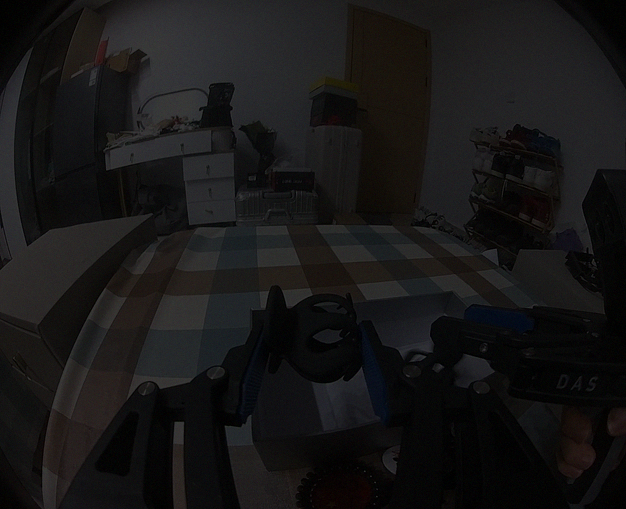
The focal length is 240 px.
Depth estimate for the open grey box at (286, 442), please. Roughly 88 mm.
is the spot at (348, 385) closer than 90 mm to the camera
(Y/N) N
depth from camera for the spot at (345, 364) I'd say 93 mm.
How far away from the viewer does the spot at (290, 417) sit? Somewhere near 151 mm.
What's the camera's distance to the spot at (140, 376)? Estimated at 156 mm.
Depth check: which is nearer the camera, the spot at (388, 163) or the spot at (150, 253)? Going with the spot at (150, 253).
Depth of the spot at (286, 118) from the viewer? I'd estimate 1629 mm.
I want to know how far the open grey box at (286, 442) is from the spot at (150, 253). They're about 394 mm apart.
